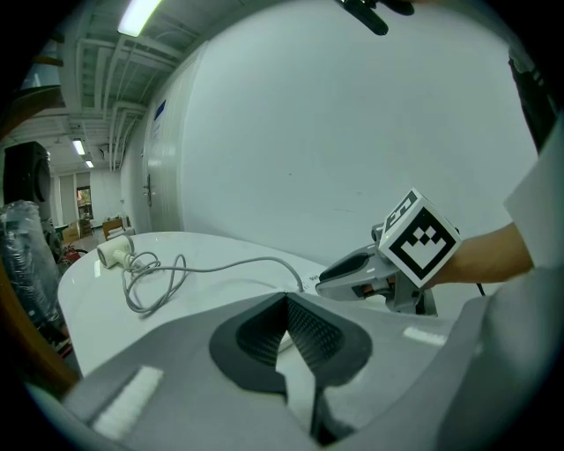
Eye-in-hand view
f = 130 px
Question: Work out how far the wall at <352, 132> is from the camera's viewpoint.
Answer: 0.284 m

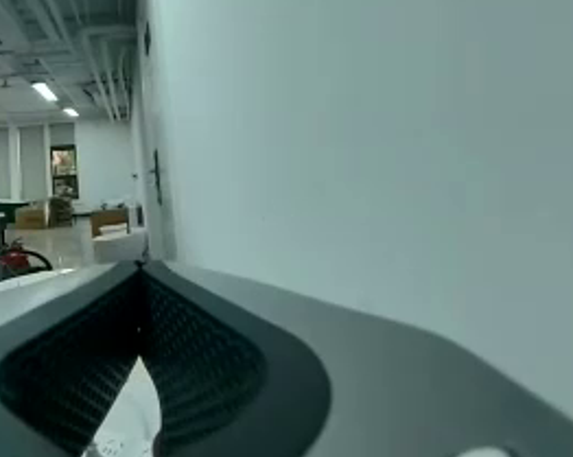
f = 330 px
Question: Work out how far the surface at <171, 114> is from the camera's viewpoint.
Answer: 1.008 m

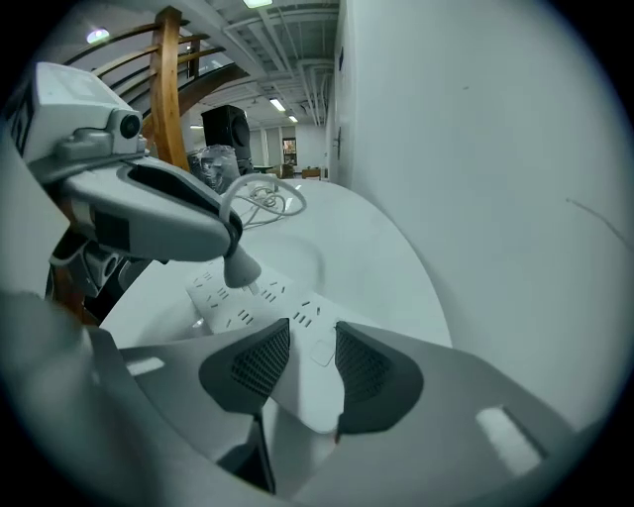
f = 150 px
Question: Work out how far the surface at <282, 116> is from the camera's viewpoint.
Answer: 3.589 m

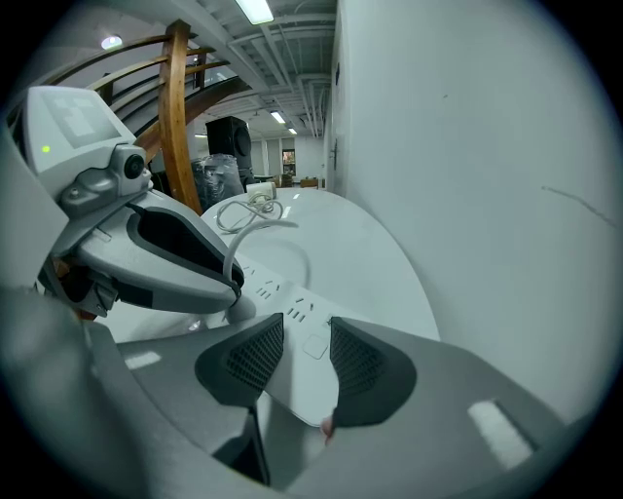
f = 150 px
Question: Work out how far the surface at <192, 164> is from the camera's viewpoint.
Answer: 1.097 m

